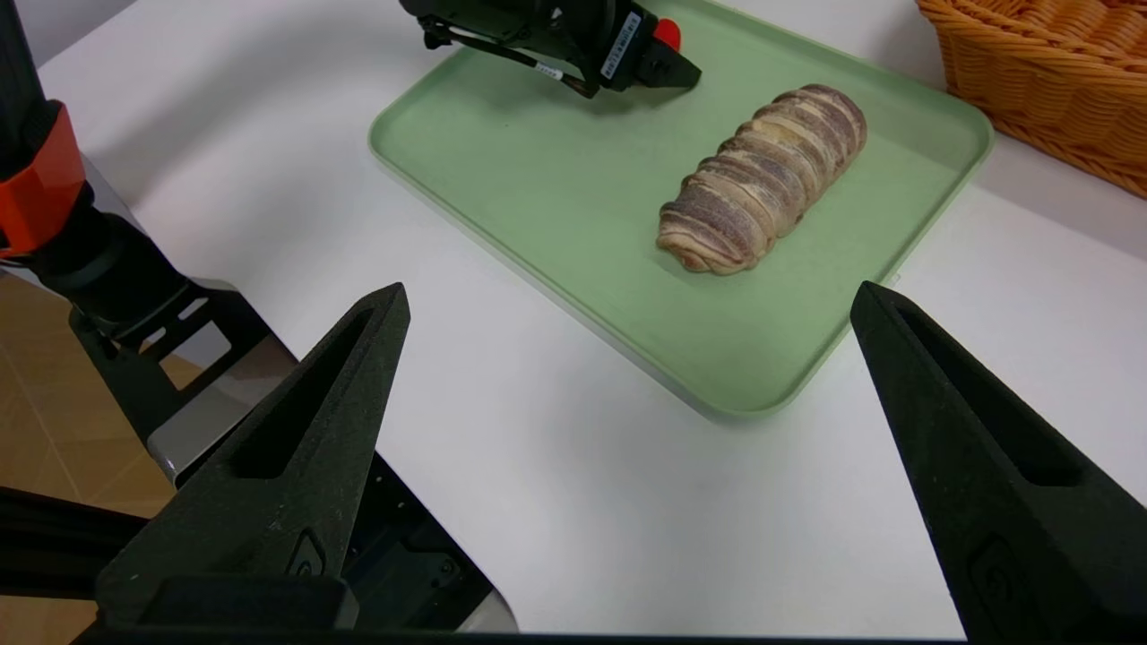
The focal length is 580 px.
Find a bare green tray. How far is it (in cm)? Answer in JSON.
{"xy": [551, 167], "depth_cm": 42.3}
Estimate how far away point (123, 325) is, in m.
0.550
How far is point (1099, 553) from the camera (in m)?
0.062
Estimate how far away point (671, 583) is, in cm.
29.0
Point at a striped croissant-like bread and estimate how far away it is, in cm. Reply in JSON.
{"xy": [750, 191], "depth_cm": 33.4}
